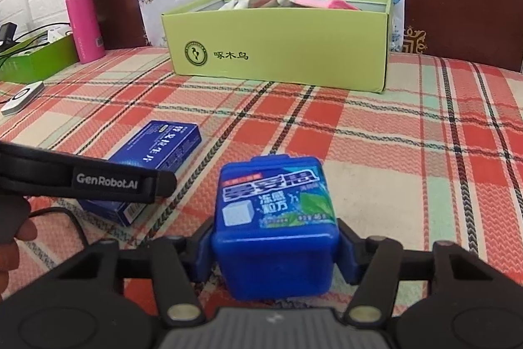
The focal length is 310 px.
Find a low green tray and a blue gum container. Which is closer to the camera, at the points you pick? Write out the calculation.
Low green tray: pixel (40, 62), depth: about 49.8 cm
Blue gum container: pixel (275, 224), depth: about 11.4 cm
Depths: 11.4 < 49.8
Answer: blue gum container
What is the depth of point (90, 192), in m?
0.126
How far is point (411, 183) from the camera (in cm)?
21.2
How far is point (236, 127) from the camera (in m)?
0.286
